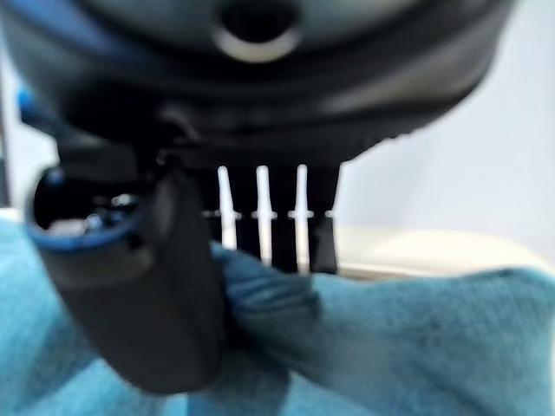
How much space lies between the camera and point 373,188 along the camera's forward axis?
0.57 m

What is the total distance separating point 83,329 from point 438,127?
2.036ft

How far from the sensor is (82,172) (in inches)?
2.58

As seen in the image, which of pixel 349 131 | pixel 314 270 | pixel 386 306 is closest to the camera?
pixel 349 131

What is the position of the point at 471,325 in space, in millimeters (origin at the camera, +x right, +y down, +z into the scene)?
(58, 32, 78)

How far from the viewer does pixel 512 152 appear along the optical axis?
0.48m

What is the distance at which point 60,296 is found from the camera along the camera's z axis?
0.07 metres

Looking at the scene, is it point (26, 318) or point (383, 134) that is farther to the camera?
point (26, 318)

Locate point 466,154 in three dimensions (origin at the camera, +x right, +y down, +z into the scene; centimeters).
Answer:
(36.9, -12.2, 50.7)

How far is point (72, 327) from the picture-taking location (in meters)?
0.11

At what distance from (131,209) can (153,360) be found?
0.05 meters

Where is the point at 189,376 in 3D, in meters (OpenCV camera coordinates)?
(-0.030, 0.056, 0.092)

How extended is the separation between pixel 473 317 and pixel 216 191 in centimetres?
9.8

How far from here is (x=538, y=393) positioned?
0.07 m

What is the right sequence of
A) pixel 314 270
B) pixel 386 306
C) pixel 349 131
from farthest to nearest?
pixel 314 270 > pixel 386 306 > pixel 349 131

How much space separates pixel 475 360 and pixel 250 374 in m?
0.07

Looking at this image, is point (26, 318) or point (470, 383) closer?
point (470, 383)

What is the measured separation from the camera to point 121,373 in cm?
8.8

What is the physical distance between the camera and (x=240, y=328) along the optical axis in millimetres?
97

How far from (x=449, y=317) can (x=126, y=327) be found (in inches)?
3.82

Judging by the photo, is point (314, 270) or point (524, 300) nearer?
point (524, 300)

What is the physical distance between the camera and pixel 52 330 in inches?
4.15

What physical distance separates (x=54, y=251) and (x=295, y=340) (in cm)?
7.4
